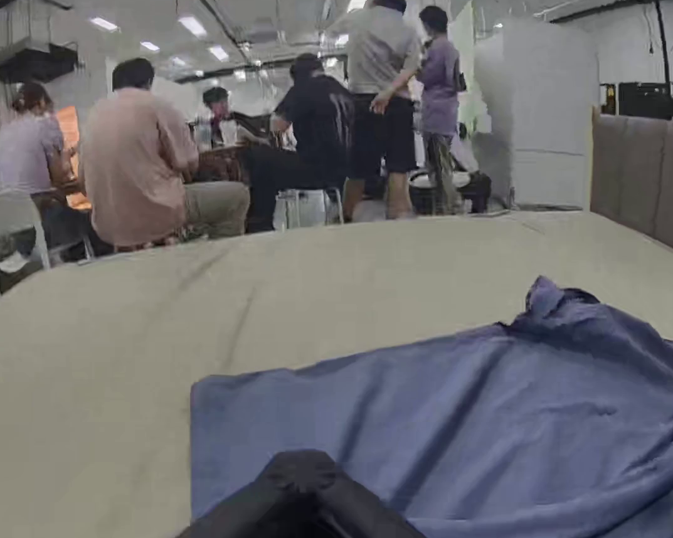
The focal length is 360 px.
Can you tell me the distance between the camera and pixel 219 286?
66.1cm

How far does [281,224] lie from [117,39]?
7.060 meters

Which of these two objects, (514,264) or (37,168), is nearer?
(514,264)

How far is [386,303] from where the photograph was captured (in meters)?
0.558

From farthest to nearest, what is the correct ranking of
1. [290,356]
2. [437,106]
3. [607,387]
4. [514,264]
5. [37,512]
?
[437,106]
[514,264]
[290,356]
[607,387]
[37,512]

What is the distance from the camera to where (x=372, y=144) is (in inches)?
83.54

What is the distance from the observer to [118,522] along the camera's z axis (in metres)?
0.204

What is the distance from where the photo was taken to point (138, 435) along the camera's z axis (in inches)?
11.93

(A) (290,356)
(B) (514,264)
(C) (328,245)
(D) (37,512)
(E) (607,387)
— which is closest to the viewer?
(D) (37,512)

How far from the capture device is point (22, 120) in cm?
111.6

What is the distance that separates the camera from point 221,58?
6.660 metres

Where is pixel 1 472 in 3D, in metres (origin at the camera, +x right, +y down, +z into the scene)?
(-0.358, 0.214, 0.222)

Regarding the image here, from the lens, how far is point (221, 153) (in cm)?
175.9

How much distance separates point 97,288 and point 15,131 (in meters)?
1.170

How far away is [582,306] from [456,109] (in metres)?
2.327

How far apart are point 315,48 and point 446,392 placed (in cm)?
826.0

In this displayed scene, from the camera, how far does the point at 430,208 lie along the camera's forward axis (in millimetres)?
3030

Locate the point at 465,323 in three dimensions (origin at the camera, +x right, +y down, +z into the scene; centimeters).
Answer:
(18.5, 7.4, 48.7)

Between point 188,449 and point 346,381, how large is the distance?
180mm

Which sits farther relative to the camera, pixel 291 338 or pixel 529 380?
pixel 291 338

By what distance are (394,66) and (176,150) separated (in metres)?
1.365

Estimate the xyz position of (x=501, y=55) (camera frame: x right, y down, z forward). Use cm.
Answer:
(153.8, -196.0, 271.7)

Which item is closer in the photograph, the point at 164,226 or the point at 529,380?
the point at 529,380
